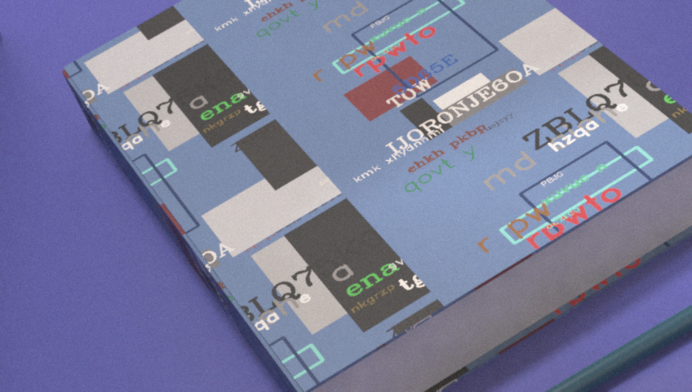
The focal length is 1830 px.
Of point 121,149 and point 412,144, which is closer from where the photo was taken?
point 412,144

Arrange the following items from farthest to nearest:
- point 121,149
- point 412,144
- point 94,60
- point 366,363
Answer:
point 94,60
point 121,149
point 412,144
point 366,363

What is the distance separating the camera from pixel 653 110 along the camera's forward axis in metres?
0.450

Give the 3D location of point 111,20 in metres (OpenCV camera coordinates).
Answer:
(-0.077, -0.058, 0.603)

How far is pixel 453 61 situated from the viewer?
49.0cm

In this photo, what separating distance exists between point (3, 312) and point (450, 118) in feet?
0.453

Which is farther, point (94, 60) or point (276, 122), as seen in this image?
point (94, 60)

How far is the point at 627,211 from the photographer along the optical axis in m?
0.437

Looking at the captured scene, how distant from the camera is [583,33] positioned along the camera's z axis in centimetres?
48.2

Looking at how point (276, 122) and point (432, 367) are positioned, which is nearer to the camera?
point (432, 367)

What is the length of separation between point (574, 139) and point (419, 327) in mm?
65

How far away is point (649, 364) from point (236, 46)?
167 mm

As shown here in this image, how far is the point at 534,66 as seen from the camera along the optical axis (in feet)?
1.567

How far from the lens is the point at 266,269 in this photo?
45.1cm

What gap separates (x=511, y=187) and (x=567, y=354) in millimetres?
44

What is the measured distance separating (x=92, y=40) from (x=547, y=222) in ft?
0.715

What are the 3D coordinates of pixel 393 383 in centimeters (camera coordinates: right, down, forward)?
(1.1, 4.4, 43.1)

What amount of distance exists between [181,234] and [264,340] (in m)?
0.052

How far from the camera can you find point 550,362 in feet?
1.419

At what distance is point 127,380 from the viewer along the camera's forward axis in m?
0.473

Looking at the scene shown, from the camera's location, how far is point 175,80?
52.3cm

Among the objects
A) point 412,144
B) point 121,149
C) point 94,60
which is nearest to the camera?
point 412,144

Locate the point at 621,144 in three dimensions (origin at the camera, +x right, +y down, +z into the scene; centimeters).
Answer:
(6.7, -1.2, 44.5)
